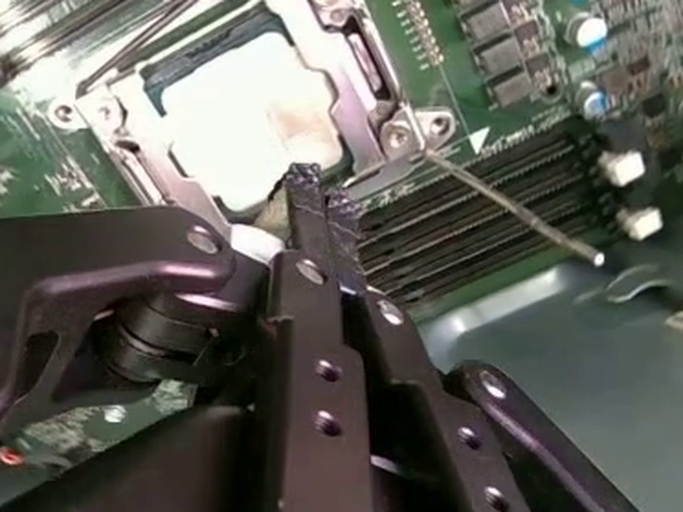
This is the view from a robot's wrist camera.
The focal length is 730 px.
Q1. What's the distance to the cpu seen at (246, 123) from the camera position (m)?
A1. 0.204

Q2. distance from camera to the surface at (623, 188) (m)?
A2. 0.219

Q3. Determine whether the surface at (397, 424) is positioned at a distance of less than 0.064 meters from the camera.
A3. No.

Q4. How distant is the surface at (243, 44) from the cpu seen at (246, 123) (m)?
A4. 0.022

Q5. As seen in the photo, which lies farther from the camera: the surface at (243, 44) or the surface at (21, 400)?
A5. surface at (243, 44)

Q6. Distance from the surface at (557, 61) to the surface at (397, 424) (m)?
A6. 0.147

Q7. At what distance from the camera does the surface at (114, 355) appear (m)?
A7. 0.104

